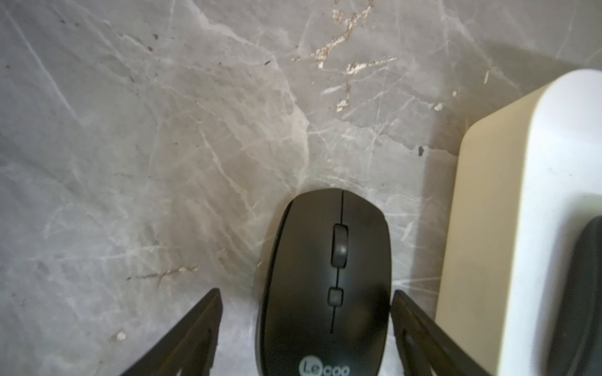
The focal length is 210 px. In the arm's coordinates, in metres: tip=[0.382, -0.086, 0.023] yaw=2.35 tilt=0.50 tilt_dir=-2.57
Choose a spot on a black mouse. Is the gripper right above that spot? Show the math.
Black mouse: at (325, 279)
Going straight down, the gripper lands at: (302, 301)
Error right in the image ≈ 0.009 m
Error up in the image ≈ 0.012 m
Image right, in the arm's axes = (cos(yaw), sin(yaw)) = (cos(2.35), sin(2.35)) = (-0.703, 0.711)
Image up, in the arm's axes = (-sin(yaw), cos(yaw)) = (-0.711, -0.703)
Move = error right × image right + error up × image up = 0.009 × (-0.703, 0.711) + 0.012 × (-0.711, -0.703) = (-0.015, -0.002) m
New position = tip + move = (0.382, -0.086) + (-0.015, -0.002) = (0.367, -0.088) m
Distance to move = √((-0.015)² + (-0.002)²) = 0.015 m
Lined up (within 0.02 m)? 0.015 < 0.02, so yes
